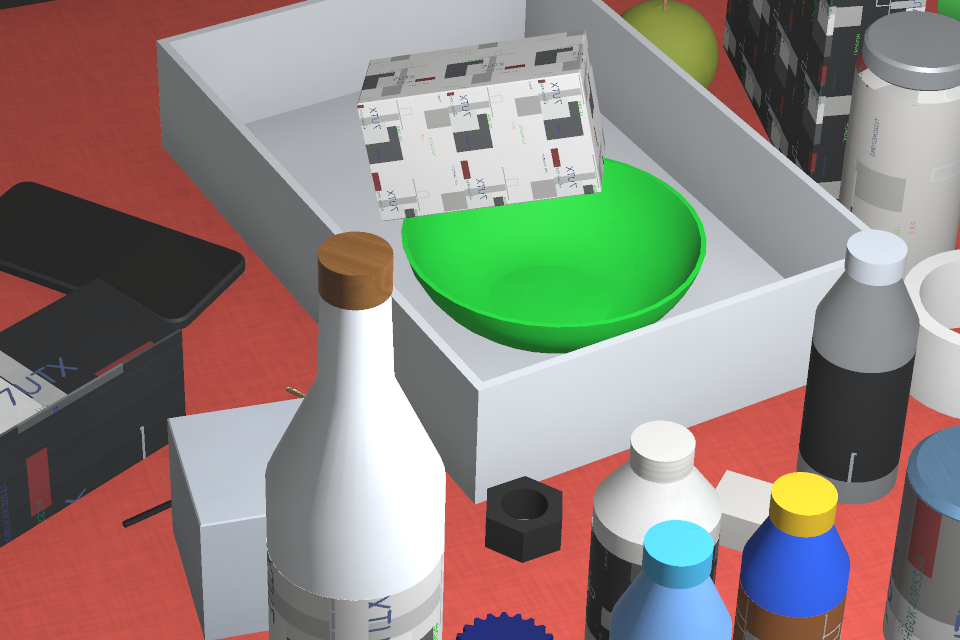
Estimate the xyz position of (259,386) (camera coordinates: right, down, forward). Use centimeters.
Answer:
(-12.0, 3.6, 152.4)

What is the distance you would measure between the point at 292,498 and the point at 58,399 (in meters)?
0.28

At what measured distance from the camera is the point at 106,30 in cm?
181.6

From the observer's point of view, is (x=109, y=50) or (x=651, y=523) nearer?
(x=651, y=523)

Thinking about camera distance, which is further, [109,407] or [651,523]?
[109,407]

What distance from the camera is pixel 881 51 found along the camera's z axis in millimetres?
1537

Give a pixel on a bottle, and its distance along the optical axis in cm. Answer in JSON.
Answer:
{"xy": [355, 476], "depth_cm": 114.3}

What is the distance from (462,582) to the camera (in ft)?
4.60

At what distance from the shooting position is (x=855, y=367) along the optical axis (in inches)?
55.35

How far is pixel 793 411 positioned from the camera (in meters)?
1.52

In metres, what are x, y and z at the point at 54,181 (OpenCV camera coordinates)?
(-0.254, -0.083, 1.676)

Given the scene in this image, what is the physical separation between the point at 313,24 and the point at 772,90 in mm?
284

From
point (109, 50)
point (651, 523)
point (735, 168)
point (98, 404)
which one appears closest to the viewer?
point (651, 523)

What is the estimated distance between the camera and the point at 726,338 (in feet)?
4.86

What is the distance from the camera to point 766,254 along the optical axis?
5.321 feet

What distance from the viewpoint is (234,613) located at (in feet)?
4.45

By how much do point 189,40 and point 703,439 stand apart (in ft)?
1.35

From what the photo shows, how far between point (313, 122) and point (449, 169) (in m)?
0.21

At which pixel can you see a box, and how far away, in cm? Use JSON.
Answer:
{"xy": [482, 126], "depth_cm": 152.5}
